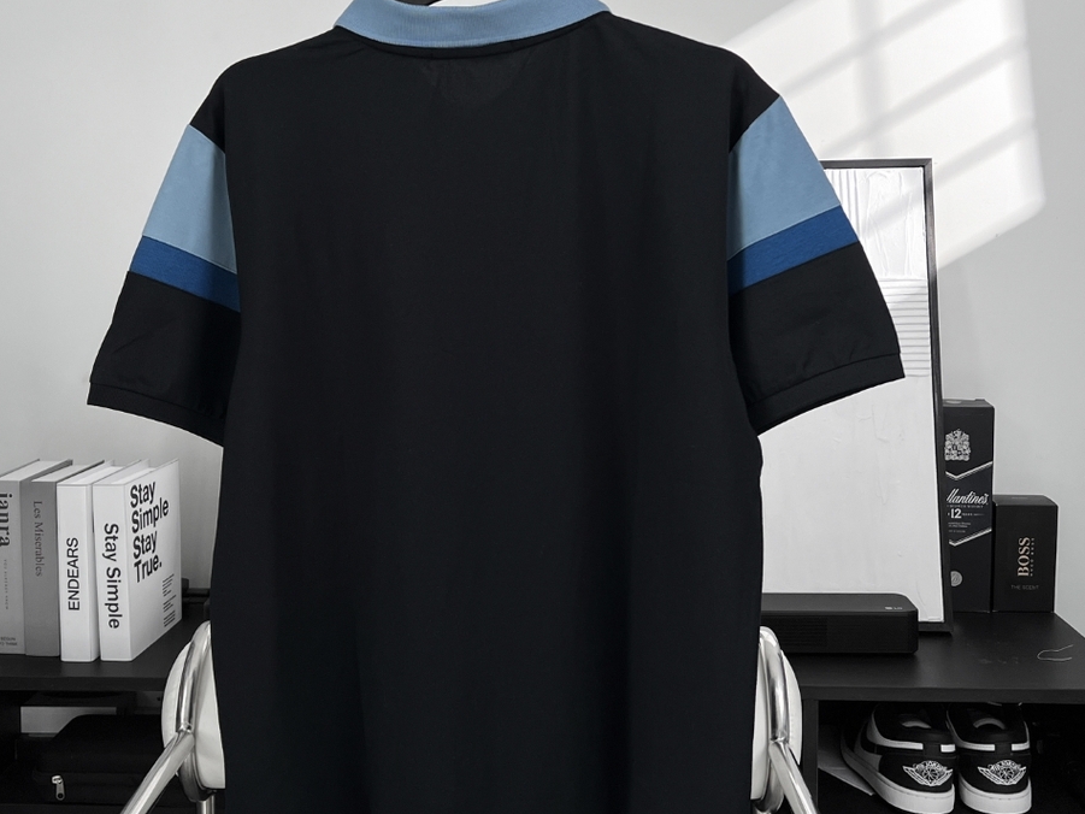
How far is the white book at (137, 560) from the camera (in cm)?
156.6
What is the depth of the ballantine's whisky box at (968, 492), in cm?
172.9
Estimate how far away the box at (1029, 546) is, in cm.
172.1
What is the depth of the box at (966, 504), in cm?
172.9
